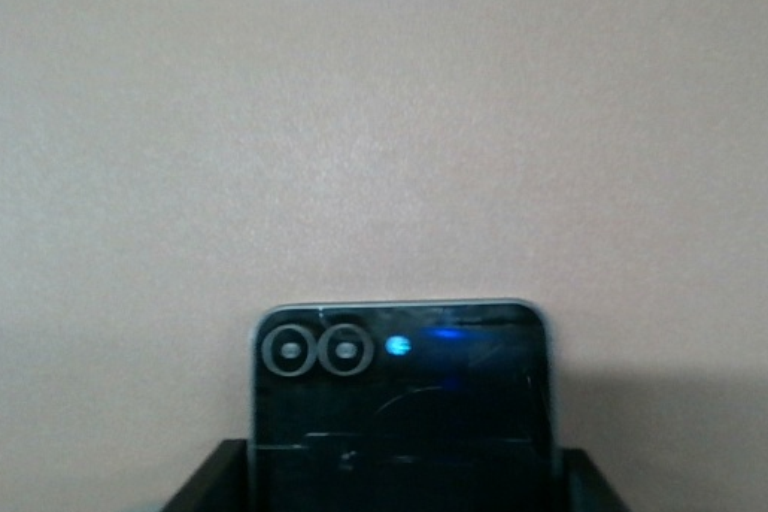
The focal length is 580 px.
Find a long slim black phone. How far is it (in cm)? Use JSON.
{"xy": [406, 457], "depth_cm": 13.5}
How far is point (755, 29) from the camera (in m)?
0.153
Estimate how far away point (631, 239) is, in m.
0.149
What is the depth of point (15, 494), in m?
0.149
